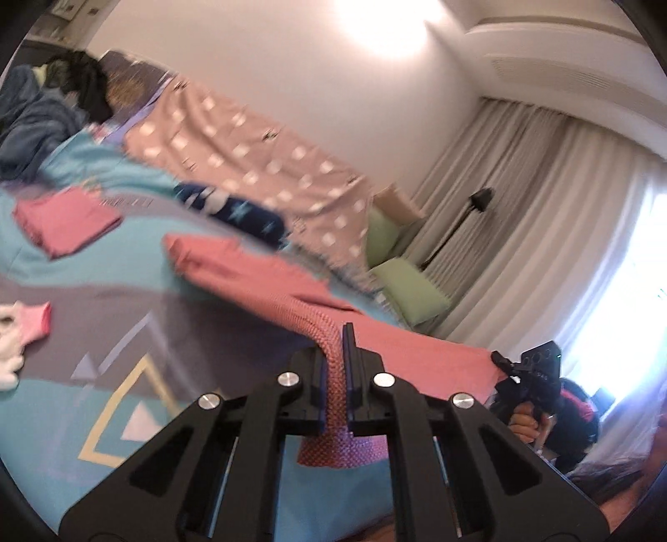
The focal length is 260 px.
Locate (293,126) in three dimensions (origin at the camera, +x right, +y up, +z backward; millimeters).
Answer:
(-242, 838, -1380)

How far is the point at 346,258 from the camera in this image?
4.554ft

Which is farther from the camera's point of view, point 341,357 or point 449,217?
point 449,217

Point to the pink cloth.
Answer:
[259,279]

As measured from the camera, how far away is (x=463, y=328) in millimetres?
1418

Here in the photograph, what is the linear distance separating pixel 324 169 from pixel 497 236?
1172 mm

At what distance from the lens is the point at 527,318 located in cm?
114.1

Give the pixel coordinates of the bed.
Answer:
[84, 300]

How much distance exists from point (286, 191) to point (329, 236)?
339 millimetres

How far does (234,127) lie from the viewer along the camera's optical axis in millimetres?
1125

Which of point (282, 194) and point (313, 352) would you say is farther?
point (282, 194)

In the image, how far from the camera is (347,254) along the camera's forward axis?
4.672 feet

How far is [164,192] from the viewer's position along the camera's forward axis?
2.059 ft

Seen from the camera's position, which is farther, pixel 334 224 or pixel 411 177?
pixel 411 177

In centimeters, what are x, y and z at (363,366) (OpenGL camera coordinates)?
(1.1, -3.8, -8.9)

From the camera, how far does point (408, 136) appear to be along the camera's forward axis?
1.742 metres

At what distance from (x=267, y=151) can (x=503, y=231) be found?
4.934ft

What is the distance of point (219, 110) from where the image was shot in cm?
106.5

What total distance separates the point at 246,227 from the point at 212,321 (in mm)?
400
